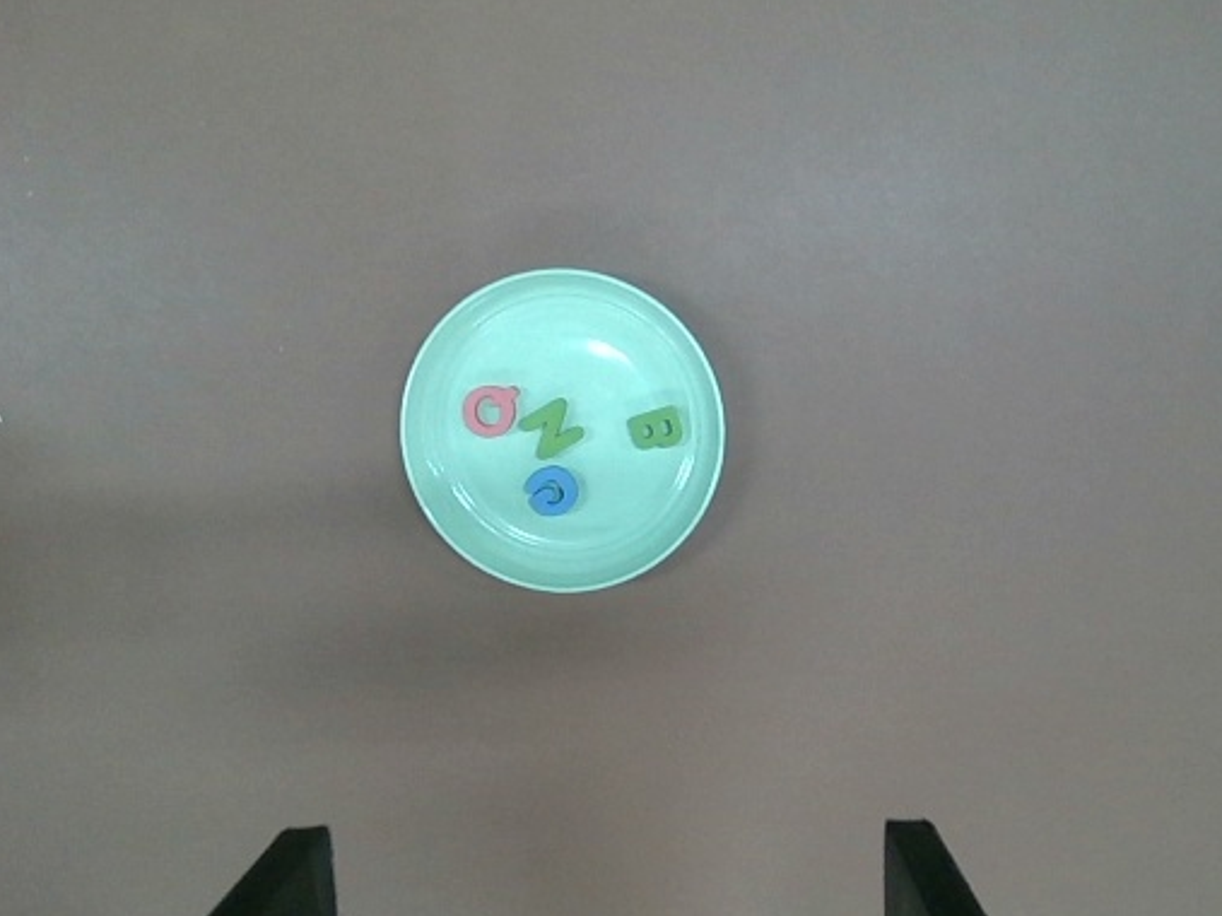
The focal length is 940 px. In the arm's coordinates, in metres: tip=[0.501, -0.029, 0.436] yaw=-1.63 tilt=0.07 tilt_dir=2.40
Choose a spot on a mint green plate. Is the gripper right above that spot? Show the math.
Mint green plate: pixel (560, 398)
Spot straight below the gripper: (678, 478)
Gap right in the image ~ -0.074 m
Gap up in the image ~ 0.050 m
Image right, in the arm's axes = (cos(yaw), sin(yaw)) = (cos(-1.63), sin(-1.63)) = (-0.059, -0.998)
Image up, in the arm's axes = (-sin(yaw), cos(yaw)) = (0.998, -0.059)
Move = gap right * image right + gap up * image up = -0.074 * (-0.059, -0.998) + 0.050 * (0.998, -0.059) = (0.054, 0.071) m
Goal = tip + move = (0.501, -0.029) + (0.054, 0.071) = (0.555, 0.042) m
Length of the move = sqrt(0.054**2 + 0.071**2) = 0.089 m
Lined up (within 0.02 m)? 0.089 >= 0.02, so no
